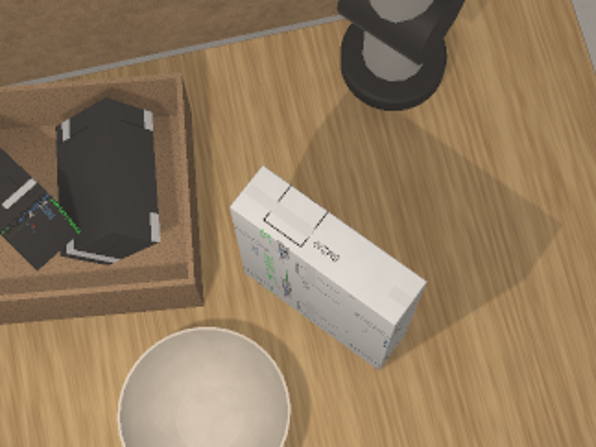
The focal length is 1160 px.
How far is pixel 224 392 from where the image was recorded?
1399 millimetres

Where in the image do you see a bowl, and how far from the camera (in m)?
[203, 414], 1.392 m

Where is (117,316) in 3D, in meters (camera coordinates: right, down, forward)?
(-0.221, 0.114, 1.431)

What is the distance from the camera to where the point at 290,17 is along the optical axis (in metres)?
2.264

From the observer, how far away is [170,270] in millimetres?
1443

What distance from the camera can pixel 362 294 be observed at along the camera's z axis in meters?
1.148

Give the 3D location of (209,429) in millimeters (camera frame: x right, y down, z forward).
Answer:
(-105, 245, 1387)

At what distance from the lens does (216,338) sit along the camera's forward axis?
1.369 meters

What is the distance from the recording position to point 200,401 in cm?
139.6

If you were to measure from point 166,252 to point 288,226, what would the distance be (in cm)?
32.2

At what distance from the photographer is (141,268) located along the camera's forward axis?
4.738 feet

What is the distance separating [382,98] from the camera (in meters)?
1.471
